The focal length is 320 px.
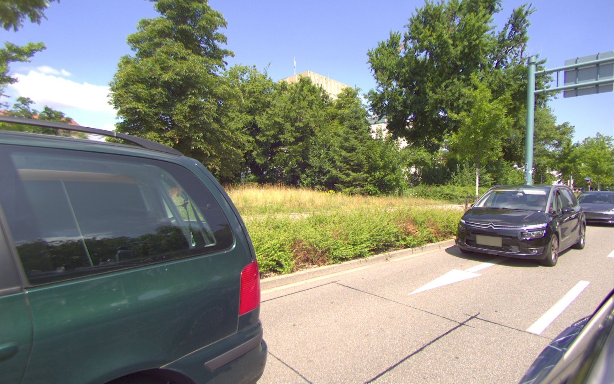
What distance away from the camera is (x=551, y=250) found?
617 cm

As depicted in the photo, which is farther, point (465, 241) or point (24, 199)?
point (465, 241)

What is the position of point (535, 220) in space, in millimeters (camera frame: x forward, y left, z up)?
(6161, -4523, -599)

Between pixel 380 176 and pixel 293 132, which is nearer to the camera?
pixel 380 176

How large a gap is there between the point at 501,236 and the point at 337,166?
17.6 m

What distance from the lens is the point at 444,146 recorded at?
12.2 metres

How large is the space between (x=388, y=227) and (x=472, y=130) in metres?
6.74

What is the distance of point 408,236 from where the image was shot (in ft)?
25.4

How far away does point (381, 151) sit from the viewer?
2284cm

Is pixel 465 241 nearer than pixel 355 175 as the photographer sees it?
Yes

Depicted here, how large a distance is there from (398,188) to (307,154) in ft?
27.5

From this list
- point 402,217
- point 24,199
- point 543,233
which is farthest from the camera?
point 402,217

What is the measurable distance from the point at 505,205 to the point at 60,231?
25.4 feet

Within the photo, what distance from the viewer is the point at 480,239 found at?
6.69 metres

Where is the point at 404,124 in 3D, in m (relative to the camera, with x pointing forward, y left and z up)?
(33.98, -10.90, 6.55)

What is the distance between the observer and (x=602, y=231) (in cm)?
1118

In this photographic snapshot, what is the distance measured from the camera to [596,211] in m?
13.0

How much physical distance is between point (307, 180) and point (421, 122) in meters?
15.8

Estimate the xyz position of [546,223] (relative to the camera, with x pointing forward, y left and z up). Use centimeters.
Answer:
(626, -481, -67)

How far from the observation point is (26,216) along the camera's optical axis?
1.17 metres

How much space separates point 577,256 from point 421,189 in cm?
1830

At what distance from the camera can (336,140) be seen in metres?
27.6

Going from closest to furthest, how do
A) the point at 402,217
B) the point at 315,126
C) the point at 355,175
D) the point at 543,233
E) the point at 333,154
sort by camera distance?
the point at 543,233 → the point at 402,217 → the point at 355,175 → the point at 333,154 → the point at 315,126
